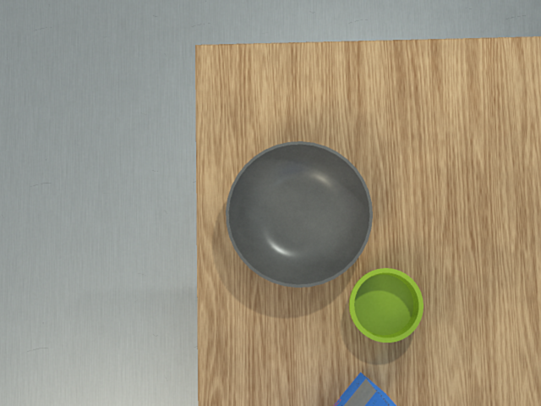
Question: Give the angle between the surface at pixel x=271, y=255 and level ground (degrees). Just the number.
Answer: 36

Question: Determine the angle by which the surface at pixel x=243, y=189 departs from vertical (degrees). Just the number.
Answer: 34

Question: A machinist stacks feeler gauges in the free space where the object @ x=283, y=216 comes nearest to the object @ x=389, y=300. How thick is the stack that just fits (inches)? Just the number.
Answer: 0.7

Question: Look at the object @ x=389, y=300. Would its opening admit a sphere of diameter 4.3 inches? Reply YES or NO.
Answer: NO

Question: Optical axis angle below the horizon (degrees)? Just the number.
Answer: 83

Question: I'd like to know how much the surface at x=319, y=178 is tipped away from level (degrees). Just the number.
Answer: 33

